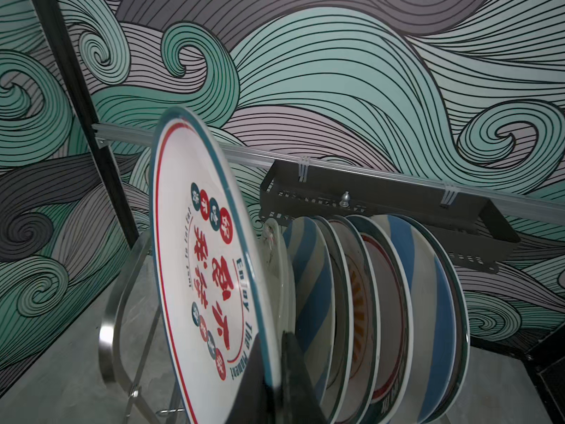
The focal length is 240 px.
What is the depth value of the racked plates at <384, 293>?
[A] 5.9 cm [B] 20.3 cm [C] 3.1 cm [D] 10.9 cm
B

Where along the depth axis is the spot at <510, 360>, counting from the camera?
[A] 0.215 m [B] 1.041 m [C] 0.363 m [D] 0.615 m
D

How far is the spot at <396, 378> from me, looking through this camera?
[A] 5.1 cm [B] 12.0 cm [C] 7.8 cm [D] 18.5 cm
D

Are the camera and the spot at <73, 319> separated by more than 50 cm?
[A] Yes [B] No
A

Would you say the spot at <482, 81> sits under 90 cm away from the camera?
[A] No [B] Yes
B

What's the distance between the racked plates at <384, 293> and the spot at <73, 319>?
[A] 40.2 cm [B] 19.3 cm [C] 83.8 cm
C

